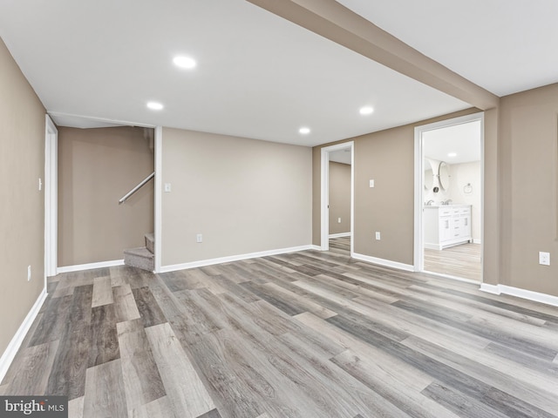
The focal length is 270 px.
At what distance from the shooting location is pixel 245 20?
159 cm

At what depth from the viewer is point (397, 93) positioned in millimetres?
2680

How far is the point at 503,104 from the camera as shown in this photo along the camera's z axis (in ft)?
9.51

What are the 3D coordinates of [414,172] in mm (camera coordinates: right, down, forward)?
(1922, -513, 3760)

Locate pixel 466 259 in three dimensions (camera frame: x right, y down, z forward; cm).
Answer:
(327, 88, 464)

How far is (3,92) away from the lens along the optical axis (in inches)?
69.6

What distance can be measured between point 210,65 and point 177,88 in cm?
62

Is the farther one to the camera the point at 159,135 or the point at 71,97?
the point at 159,135

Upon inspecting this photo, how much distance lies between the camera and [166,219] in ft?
12.8

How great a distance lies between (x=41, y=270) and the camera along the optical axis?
2.81m

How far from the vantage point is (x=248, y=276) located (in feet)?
11.8

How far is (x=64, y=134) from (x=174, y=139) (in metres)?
1.57

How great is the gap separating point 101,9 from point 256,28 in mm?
871

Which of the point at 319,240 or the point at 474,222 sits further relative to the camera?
the point at 474,222

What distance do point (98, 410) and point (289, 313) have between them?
149cm

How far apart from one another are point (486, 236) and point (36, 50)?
14.6ft

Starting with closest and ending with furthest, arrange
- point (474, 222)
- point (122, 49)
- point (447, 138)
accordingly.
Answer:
point (122, 49), point (447, 138), point (474, 222)

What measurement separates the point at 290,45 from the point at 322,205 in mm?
3735

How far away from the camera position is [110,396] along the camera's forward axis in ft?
4.64

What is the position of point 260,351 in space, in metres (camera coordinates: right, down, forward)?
(-0.13, 0.99, 1.84)

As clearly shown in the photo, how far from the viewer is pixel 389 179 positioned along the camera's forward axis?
4105 mm

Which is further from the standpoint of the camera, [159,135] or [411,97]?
[159,135]

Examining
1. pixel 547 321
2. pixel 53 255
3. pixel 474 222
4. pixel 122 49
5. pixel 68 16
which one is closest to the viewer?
pixel 68 16
